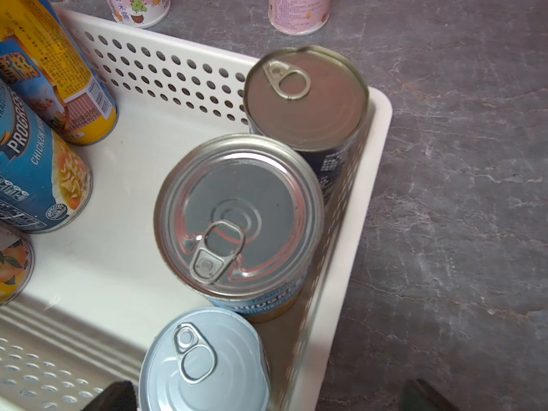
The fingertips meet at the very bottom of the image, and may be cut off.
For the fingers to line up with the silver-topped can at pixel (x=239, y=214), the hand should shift 1.3 centimetres left.
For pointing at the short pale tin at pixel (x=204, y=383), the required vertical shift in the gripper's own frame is down.
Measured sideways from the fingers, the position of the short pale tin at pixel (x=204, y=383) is 3.4 centimetres left.
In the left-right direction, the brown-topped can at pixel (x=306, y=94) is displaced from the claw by 2.4 centimetres right.
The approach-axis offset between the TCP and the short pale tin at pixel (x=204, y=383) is 4.8 centimetres.
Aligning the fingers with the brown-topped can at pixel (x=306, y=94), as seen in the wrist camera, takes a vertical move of 8.1 centimetres up.
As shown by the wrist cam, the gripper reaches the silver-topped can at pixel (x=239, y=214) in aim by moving up.
